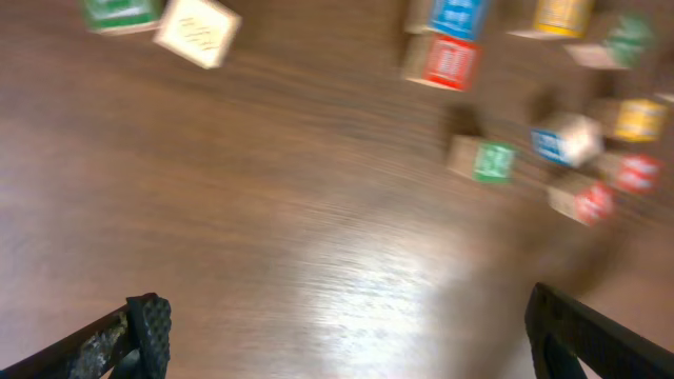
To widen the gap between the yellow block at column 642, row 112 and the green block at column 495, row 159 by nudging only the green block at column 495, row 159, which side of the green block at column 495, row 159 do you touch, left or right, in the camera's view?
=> right
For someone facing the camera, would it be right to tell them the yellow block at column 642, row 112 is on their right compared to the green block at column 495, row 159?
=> no
